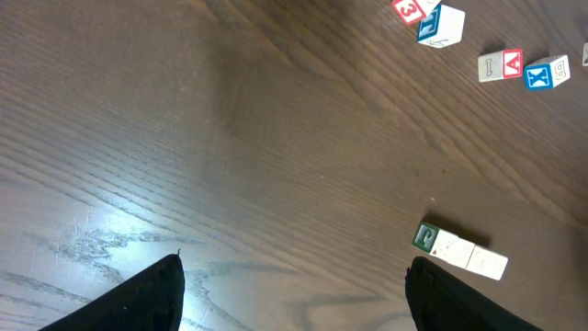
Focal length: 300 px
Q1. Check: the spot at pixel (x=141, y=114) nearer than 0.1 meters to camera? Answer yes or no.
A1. no

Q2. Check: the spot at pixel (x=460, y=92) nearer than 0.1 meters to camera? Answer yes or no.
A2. no

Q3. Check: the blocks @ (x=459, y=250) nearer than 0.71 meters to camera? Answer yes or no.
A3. yes

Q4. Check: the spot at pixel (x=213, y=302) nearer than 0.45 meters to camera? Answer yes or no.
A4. yes

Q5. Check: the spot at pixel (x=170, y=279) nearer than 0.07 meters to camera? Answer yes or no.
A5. no

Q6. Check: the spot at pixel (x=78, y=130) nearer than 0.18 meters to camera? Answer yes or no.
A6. no

